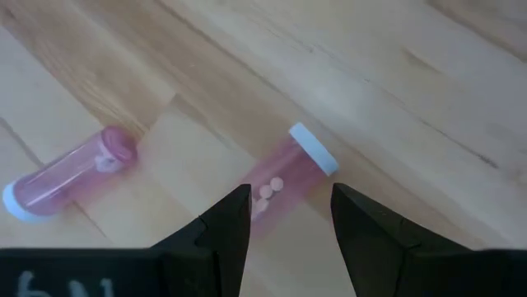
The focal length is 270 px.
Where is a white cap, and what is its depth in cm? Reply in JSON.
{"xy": [305, 137], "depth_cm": 12.6}
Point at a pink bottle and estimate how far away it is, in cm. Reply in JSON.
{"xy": [39, 194], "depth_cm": 14.0}
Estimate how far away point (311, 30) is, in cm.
13.9
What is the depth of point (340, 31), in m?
0.136
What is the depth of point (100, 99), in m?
0.161
